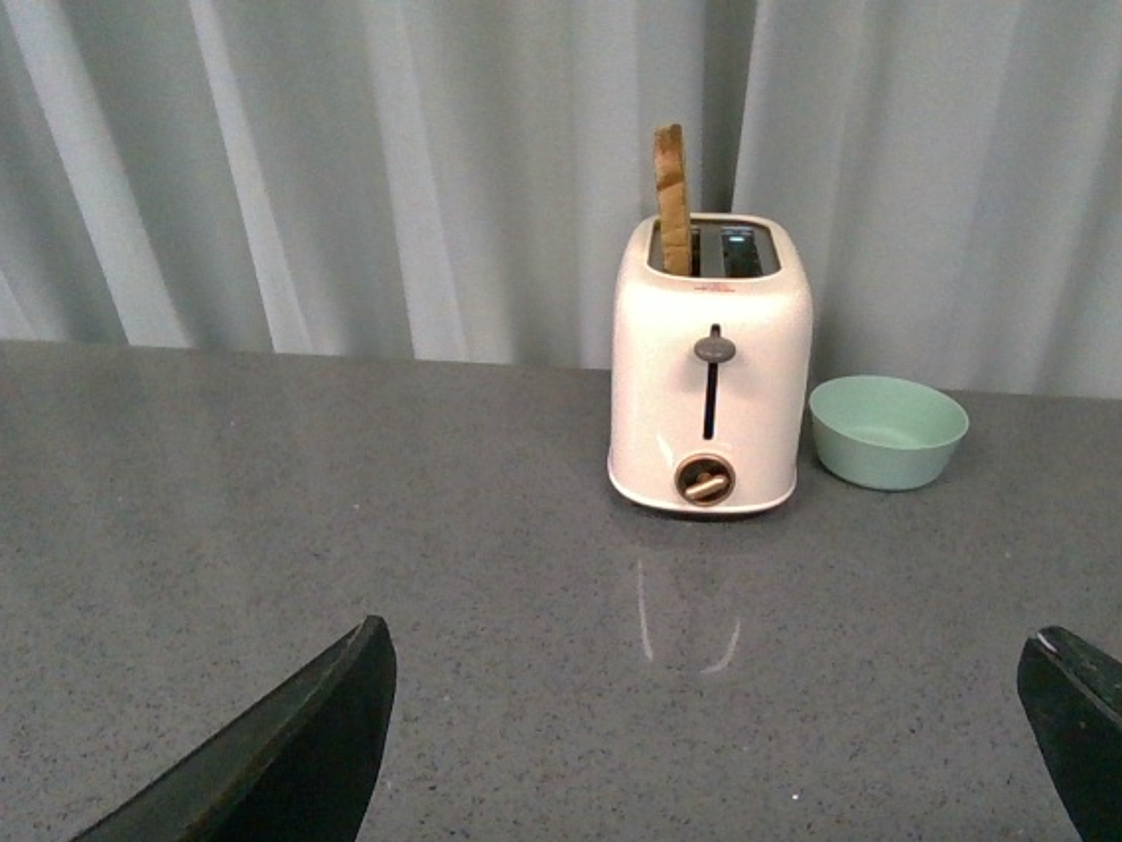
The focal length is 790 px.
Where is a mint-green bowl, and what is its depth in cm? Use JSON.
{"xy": [900, 448], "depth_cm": 55.8}
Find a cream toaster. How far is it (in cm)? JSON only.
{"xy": [712, 344], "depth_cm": 46.0}
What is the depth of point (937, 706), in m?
0.41
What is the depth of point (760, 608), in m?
0.48
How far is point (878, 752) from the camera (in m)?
0.39
